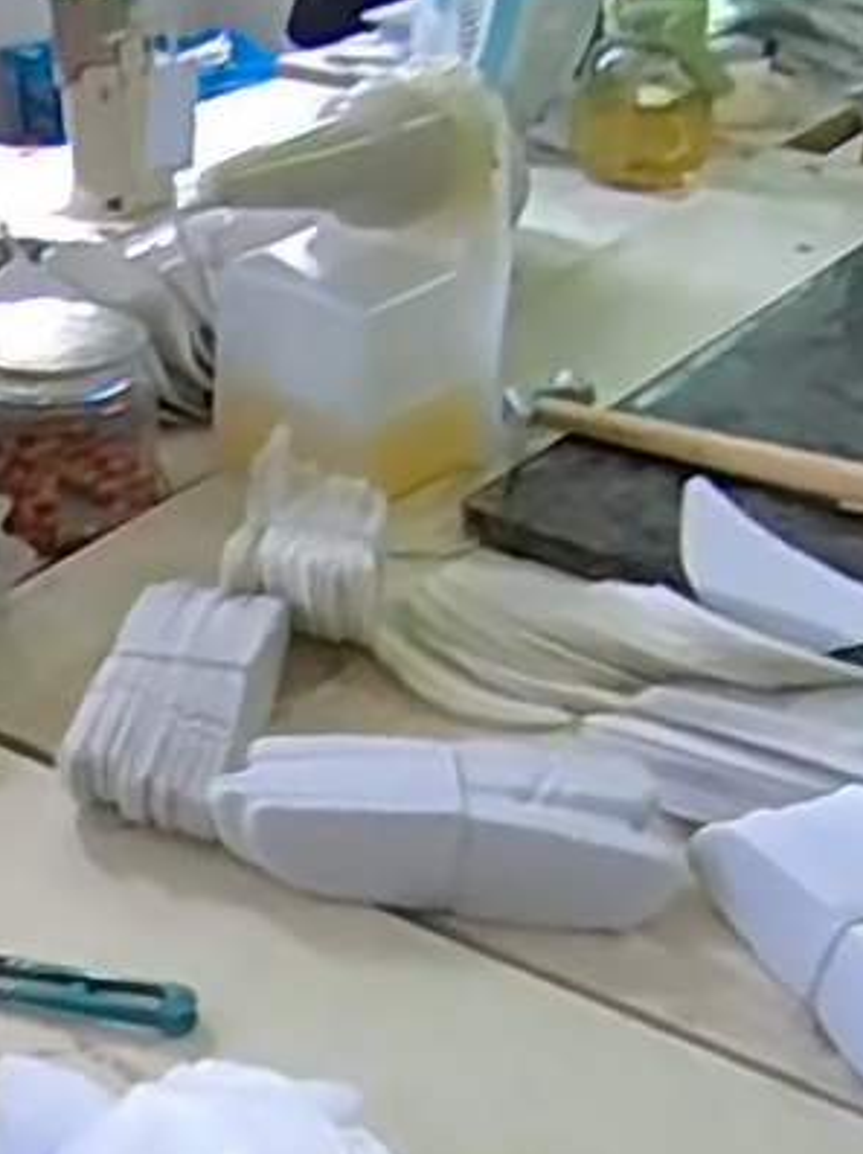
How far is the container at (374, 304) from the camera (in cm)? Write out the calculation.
Opposite edges: (396, 71), (396, 496)
Physical size ≈ 21.6 cm
Apparent size = 496 − 71 = 425 px
Focal length ≈ 1720 px
Distance = focal length × physical size ÷ apparent size = 1720 × 21.6 ÷ 425 = 87.4 cm
